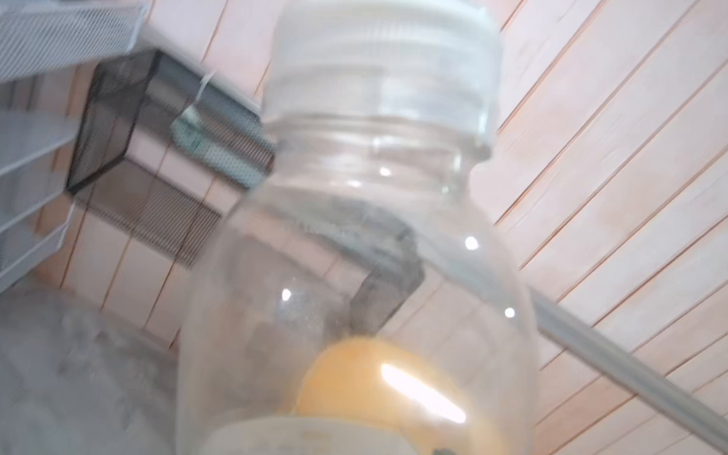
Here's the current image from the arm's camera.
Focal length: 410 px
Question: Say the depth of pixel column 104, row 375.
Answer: 509 mm

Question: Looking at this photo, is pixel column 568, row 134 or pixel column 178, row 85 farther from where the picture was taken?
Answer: pixel column 568, row 134

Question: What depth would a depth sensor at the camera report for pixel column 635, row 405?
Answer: 678 mm

